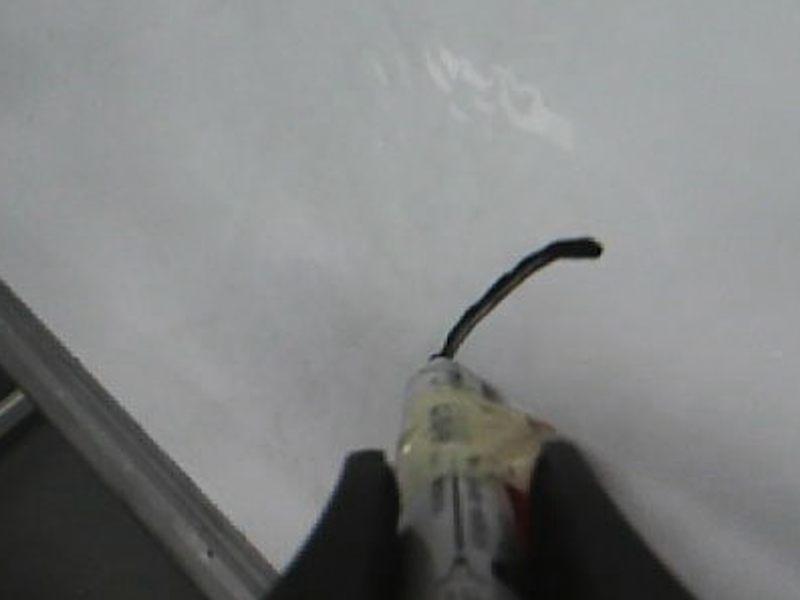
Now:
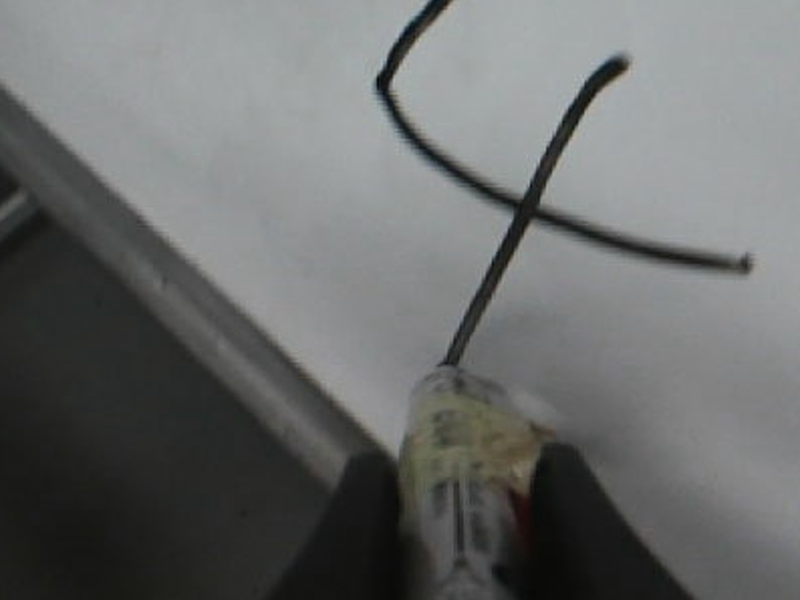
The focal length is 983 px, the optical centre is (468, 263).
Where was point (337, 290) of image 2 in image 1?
hidden
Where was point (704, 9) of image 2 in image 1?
[709, 319]
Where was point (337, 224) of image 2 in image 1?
hidden
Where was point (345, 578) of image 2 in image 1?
on the gripper
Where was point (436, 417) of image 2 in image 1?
moved
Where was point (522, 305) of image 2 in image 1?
out of view
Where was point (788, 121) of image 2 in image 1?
out of view
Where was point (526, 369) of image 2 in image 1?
out of view
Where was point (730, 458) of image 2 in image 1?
out of view
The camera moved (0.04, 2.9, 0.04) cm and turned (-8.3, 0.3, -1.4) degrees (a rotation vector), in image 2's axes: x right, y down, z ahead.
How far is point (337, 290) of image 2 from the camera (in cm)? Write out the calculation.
Match in image 1: hidden, so can't triangulate
Depth by eye ≈ 21.9 cm
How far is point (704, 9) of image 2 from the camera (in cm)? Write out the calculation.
Match in image 1: (709, 319)
Lens distortion: small
With the camera's turn undone = (709, 319) rotated by (8.3, -0.3, 1.4) degrees = (704, 182)
Disparity in y = 182 - 9 = 173 px
Pixels from centre = 182 - 263 = -81 px
Depth = (focal length · move down - pixels from centre · move ahead) / disparity = (983 · 2.9 - (-81) · 0.04) / 173 = (2850.7 - (-3.24)) / 173 = 2853.94 / 173 = 16.5 cm
